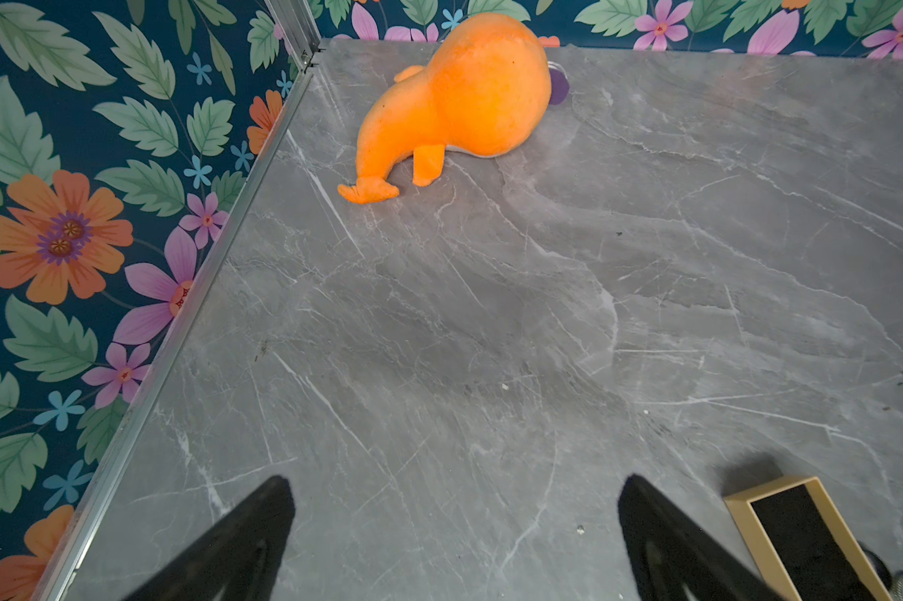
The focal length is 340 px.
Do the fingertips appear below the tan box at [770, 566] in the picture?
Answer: no
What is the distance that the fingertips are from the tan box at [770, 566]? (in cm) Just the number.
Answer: 24.8
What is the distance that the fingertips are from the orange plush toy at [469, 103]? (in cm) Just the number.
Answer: 29.4
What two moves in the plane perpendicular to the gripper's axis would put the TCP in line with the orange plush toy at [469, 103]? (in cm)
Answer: right: 0.7 and up: 9.8
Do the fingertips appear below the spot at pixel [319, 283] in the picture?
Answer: yes
